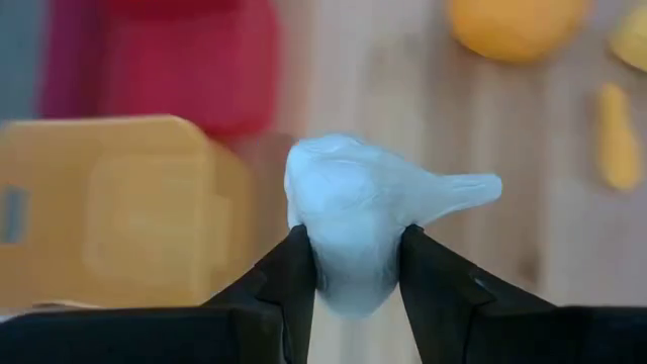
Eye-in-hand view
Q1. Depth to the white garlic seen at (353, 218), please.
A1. 3.6 in

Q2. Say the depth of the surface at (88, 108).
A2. 11.7 in

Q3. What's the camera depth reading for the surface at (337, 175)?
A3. 3.8 in

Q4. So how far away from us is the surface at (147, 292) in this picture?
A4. 11.0 in

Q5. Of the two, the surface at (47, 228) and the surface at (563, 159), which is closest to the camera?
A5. The surface at (563, 159)

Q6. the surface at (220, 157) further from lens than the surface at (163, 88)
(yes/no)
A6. No

